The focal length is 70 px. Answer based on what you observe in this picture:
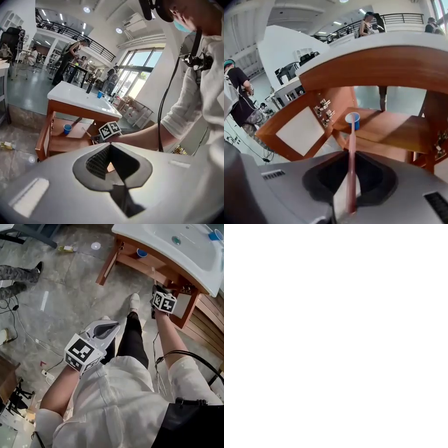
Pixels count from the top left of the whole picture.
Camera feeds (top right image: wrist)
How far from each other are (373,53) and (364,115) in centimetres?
38.1

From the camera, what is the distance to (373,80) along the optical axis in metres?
0.121

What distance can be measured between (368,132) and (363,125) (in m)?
0.049

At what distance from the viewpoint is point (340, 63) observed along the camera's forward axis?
0.144m

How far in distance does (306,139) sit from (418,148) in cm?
49.2

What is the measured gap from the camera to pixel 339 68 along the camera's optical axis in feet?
0.507

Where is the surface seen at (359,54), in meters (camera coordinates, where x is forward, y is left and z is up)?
(0.111, -0.037, 0.106)

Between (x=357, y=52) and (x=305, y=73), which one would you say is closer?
(x=357, y=52)

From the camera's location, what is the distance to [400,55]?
6.8cm

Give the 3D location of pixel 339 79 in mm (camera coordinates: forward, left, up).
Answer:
(172, -7, 79)

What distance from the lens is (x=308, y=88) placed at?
287mm

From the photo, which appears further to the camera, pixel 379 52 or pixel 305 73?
pixel 305 73

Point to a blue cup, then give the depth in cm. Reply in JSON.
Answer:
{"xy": [357, 123], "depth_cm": 34.9}

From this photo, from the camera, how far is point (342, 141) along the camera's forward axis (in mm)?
594

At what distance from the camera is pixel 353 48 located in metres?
0.110

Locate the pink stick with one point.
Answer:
(351, 150)

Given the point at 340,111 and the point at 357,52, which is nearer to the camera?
the point at 357,52

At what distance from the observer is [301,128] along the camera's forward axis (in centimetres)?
31.4

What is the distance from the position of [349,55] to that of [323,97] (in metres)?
0.273
